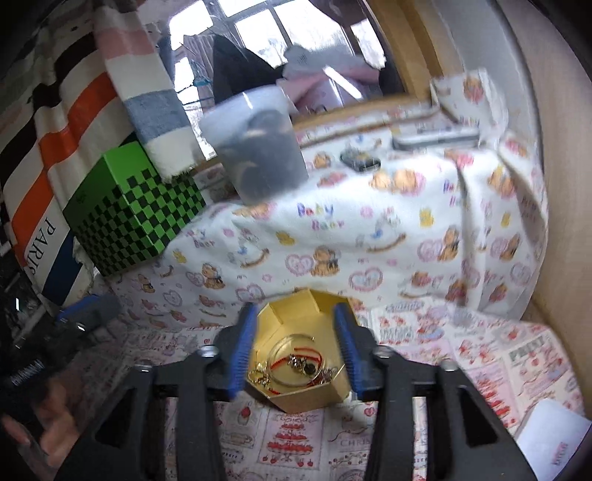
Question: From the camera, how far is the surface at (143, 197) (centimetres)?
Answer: 20.6

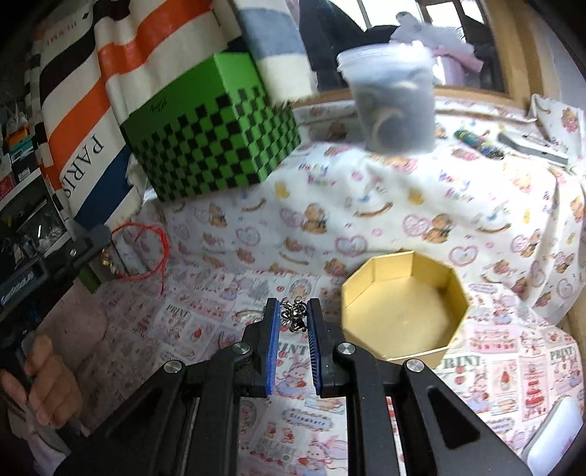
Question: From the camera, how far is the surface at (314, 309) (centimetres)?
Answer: 10.6

